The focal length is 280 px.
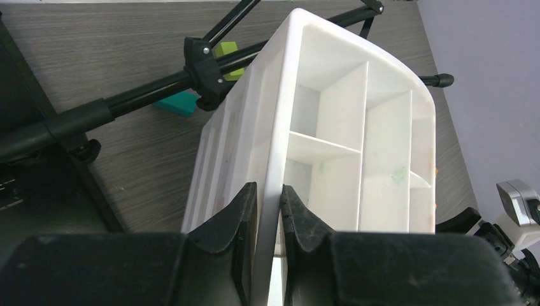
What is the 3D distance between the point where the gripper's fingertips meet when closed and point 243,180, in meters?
0.017

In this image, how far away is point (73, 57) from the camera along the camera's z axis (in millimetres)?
313

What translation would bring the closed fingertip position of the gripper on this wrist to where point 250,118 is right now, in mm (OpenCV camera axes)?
(-10, -41, 23)

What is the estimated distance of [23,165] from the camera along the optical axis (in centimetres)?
25.6

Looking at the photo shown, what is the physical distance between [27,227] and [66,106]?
13.1cm

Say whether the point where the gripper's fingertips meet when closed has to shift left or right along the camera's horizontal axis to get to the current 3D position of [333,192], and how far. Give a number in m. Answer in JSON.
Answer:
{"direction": "right", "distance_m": 0.049}

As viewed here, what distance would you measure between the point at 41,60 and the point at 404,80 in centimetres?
36.6

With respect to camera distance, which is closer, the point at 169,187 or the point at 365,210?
the point at 365,210

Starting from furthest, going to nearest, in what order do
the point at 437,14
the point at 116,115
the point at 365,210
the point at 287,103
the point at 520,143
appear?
the point at 437,14 > the point at 520,143 > the point at 116,115 > the point at 365,210 > the point at 287,103

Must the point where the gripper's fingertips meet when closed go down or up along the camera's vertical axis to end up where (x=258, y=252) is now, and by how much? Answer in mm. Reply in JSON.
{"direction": "down", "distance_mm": 24}

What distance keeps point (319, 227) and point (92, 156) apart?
263mm

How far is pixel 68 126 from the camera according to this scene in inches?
9.30

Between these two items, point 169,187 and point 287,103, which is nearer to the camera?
point 287,103

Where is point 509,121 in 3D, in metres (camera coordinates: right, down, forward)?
(0.598, -0.083, 0.679)

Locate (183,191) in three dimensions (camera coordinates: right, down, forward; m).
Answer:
(-0.113, 0.048, 0.360)

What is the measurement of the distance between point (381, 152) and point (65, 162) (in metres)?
0.302

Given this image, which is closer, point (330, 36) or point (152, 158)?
point (330, 36)

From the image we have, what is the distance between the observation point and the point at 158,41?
36.5 cm

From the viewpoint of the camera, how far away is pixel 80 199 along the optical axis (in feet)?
0.903

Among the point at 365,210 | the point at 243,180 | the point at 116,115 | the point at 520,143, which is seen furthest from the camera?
the point at 520,143

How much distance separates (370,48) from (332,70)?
3.0cm

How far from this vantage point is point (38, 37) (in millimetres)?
299

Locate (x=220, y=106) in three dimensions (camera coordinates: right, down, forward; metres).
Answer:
(-0.050, -0.048, 0.274)

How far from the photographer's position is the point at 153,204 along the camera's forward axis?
0.339 metres

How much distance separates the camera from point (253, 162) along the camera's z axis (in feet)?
0.496

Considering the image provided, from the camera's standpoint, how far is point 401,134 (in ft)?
0.709

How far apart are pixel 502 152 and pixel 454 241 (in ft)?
2.923
